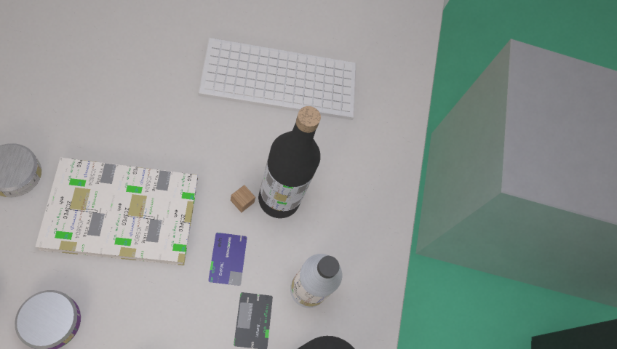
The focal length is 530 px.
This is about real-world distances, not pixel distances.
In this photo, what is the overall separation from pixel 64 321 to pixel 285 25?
0.694 meters

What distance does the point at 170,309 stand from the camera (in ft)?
2.781

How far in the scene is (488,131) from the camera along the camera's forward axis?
1539 millimetres

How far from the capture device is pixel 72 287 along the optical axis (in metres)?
0.834

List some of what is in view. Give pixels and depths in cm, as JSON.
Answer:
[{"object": "bottle", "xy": [291, 166], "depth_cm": 75.9}, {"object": "book", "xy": [118, 212], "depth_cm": 87.3}, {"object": "keyboard", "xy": [278, 78], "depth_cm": 103.5}]

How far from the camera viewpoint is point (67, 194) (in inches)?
34.25

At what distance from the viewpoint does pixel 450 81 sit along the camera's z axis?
7.327ft

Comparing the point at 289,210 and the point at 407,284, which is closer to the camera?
the point at 289,210

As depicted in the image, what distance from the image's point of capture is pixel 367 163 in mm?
1016

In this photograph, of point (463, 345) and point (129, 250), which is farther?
point (463, 345)

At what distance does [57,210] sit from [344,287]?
0.489 metres

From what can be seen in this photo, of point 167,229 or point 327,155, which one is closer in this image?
point 167,229

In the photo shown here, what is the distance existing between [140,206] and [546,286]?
1.572 meters

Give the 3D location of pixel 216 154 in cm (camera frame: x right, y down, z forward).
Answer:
(-16.8, -3.6, 96.7)

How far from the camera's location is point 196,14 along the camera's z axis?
1.082m

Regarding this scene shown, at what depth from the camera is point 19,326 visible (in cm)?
76.8

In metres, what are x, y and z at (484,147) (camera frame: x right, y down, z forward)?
(0.508, -0.077, 1.537)

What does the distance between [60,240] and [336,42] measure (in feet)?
2.143
